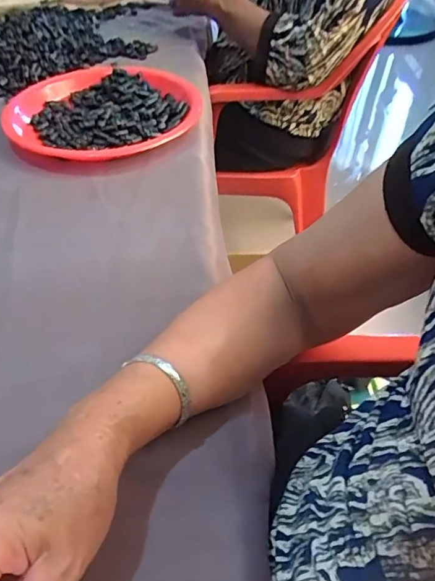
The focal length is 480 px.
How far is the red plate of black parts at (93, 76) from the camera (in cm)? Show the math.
Edge pixels: (5, 134), (200, 92)
Physical size ≈ 27.4 cm
Apparent size = √((200 - 5)² + (134 - 92)²) = 199 px
Depth = focal length × physical size / apparent size = 480 × 27.4 / 199 = 66.1 cm
